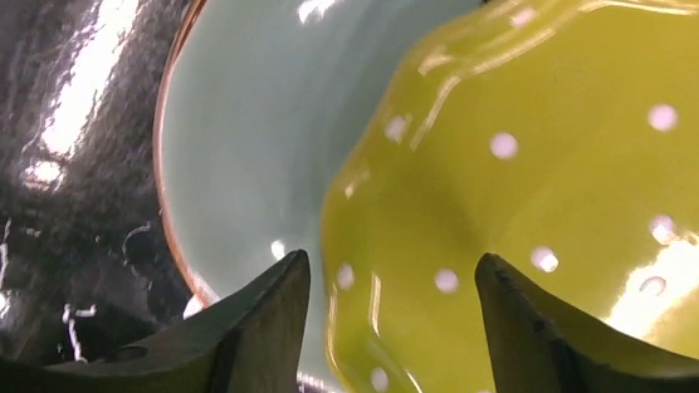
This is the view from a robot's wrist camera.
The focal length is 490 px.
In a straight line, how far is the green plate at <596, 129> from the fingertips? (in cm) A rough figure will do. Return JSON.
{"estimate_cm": 7}
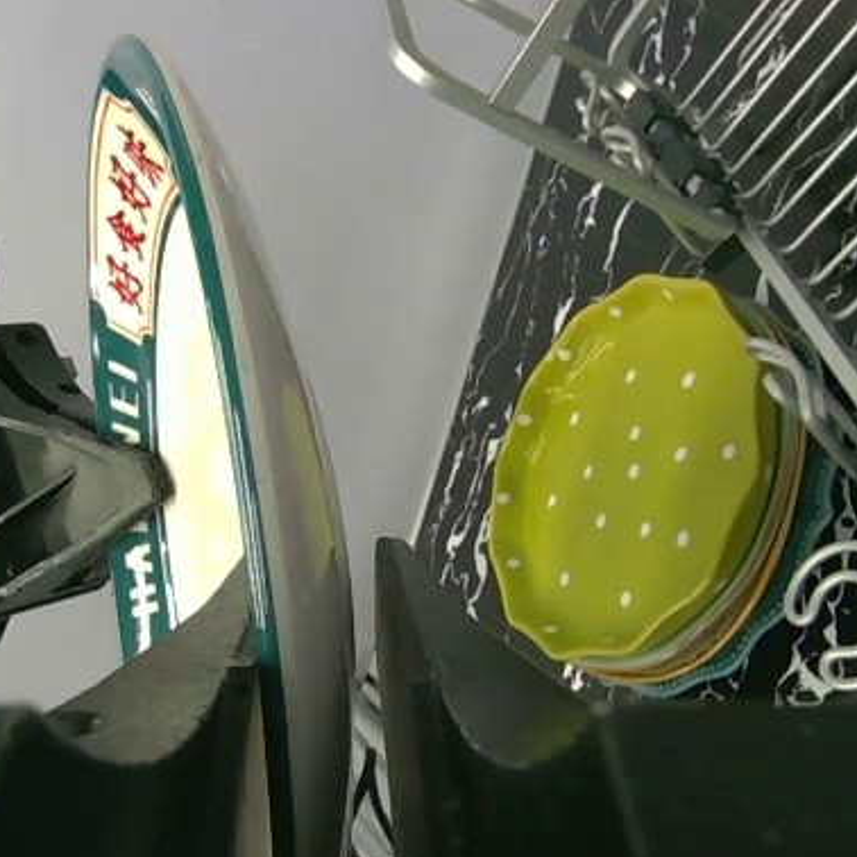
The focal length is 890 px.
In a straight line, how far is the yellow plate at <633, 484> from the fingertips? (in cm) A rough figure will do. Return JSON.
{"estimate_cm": 32}
